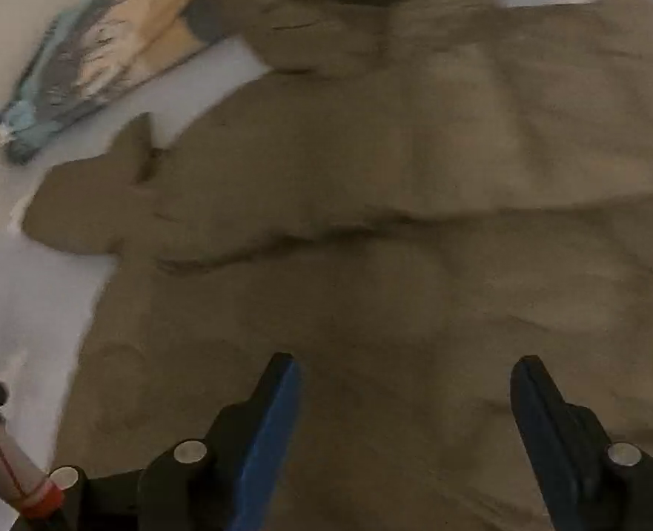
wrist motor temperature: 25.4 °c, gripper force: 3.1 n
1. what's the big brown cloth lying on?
the brown cloth is lying on a white surface.
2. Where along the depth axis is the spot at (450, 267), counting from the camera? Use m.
0.234 m.
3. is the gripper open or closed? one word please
open
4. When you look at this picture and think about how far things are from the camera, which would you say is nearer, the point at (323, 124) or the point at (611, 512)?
The point at (611, 512).
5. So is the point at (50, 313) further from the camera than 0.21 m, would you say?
Yes.
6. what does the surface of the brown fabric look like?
wrinkled, with creases and folds
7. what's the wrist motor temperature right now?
the wrist motor is at 25.4 °c.
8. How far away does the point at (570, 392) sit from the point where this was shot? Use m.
0.173 m.
